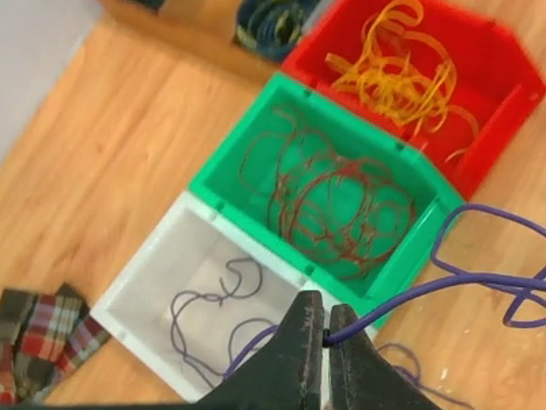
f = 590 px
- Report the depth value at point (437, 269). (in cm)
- 46.9 cm.
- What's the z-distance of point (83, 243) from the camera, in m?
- 0.578 m.
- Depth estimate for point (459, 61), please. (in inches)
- 19.6 in.
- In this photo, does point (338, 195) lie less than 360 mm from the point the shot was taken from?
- No.
